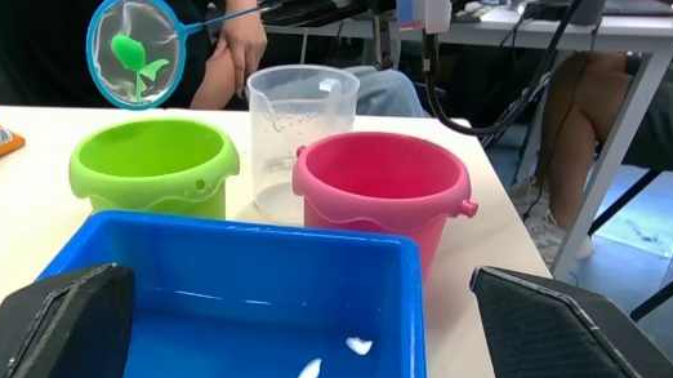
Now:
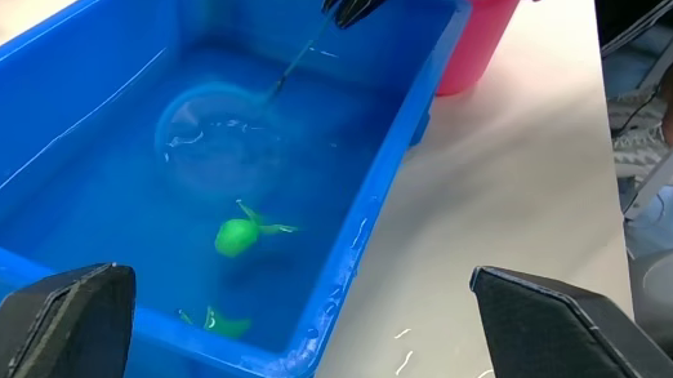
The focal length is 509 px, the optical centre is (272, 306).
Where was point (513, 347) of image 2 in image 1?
on the gripper
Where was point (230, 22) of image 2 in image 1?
[139, 275]
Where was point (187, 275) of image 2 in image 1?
out of view
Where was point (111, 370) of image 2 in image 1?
on the gripper
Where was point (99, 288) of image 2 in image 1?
on the gripper
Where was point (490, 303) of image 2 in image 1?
on the gripper
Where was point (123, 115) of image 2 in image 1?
out of view
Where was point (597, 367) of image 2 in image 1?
on the gripper
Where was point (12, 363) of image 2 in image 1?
on the gripper
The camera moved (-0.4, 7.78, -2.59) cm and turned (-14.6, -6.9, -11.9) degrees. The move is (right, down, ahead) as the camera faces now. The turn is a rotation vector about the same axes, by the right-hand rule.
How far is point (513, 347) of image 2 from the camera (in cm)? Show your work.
Match in image 1: it moves with the camera, so can't triangulate
Depth ~ 8.4 cm
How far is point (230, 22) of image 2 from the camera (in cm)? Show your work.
Match in image 1: (139, 275)
Lens distortion: small
Without the rotation = (139, 275) rotated by (14.6, 6.9, 11.9) degrees = (220, 121)
Disparity in y = 121 - 22 = 99 px
Pixels from centre = 121 - 306 = -185 px
Depth = (focal length * move down - pixels from centre * move ahead) / disparity = (509 * 7.78 - (-185) * (-2.59)) / 99 = (3960.02 - 479.15) / 99 = 3480.87 / 99 = 35.2 cm
